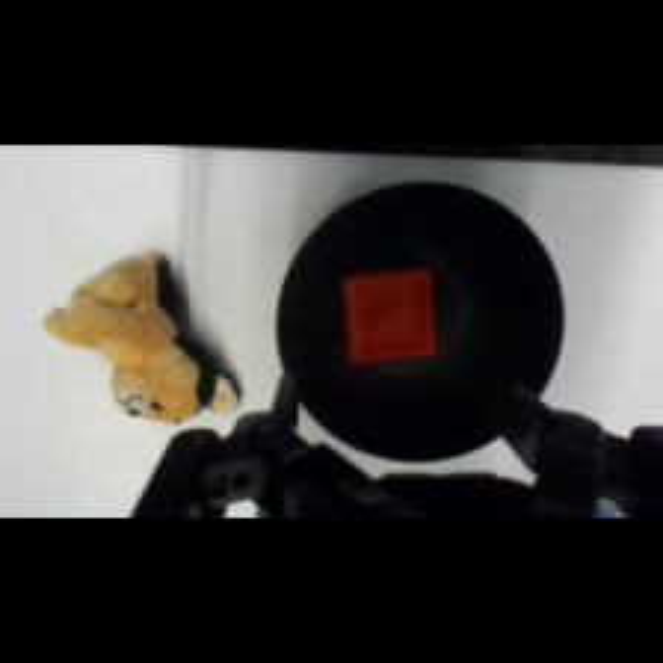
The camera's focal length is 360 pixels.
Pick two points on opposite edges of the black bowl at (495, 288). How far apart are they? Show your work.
True size ≈ 17.1 cm
Opposite edges: (318, 421), (519, 220)
Size in the image = sqrt((519 - 318)^2 + (421 - 220)^2) = 284 px
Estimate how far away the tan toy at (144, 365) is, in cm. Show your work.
True size ≈ 10.8 cm
Opposite edges: (98, 277), (174, 421)
Size in the image = sqrt((174 - 98)^2 + (421 - 277)^2) = 163 px
Distance from the camera = focal length * true size / size in the image = 360 * 10.8 / 163 = 23.9 cm
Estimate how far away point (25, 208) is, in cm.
28.3
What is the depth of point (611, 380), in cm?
28.1
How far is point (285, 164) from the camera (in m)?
0.267
